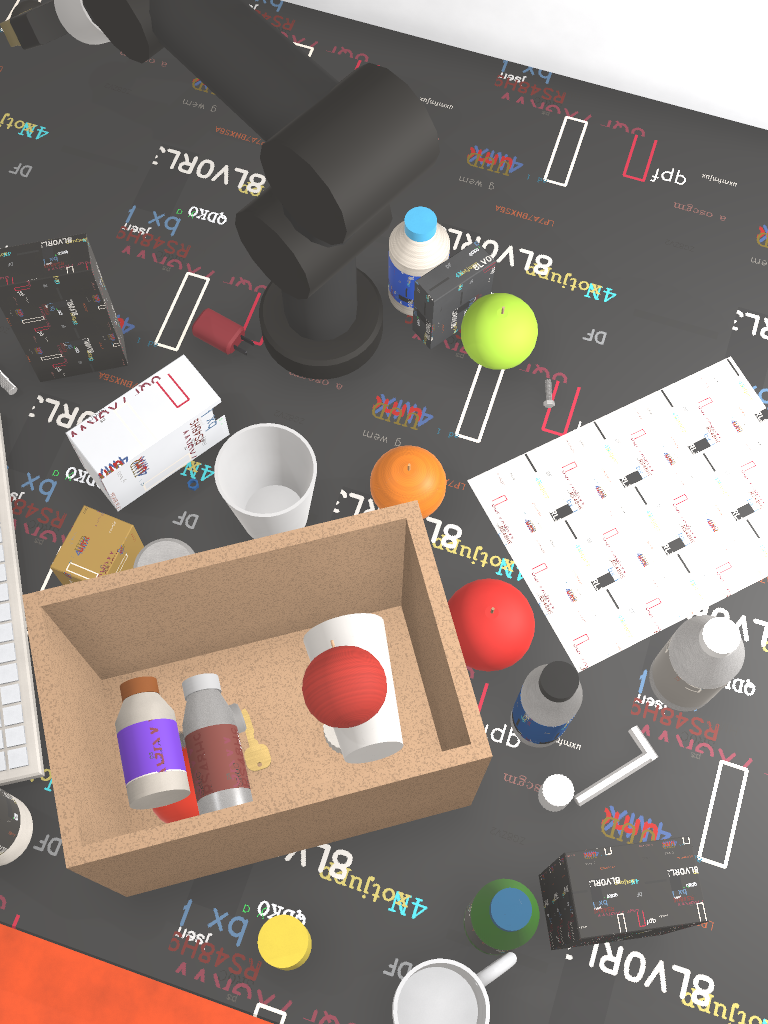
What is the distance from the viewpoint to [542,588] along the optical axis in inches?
45.45

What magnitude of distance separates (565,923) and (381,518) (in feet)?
1.100

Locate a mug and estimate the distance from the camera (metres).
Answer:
(446, 992), 1.021 metres

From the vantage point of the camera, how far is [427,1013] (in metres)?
1.015

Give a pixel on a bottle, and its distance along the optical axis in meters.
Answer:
[697,662], 1.015 meters

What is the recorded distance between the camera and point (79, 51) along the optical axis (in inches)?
54.50

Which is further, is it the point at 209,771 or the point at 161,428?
the point at 161,428

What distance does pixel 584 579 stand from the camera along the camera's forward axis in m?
1.158

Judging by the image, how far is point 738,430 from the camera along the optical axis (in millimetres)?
1215

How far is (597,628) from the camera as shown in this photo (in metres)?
1.140

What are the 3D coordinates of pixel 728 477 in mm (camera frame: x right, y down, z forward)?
(328, -33, 1197)

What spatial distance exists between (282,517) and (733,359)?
489 mm

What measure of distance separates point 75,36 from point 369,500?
50.8 cm

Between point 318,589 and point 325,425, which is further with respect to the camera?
point 325,425

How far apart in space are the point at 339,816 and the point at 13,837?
0.281m

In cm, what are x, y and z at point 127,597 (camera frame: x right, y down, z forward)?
(-19.3, 6.4, 94.6)

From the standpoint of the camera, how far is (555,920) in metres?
0.994

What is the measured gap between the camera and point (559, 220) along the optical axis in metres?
1.305

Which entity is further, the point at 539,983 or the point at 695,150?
the point at 695,150
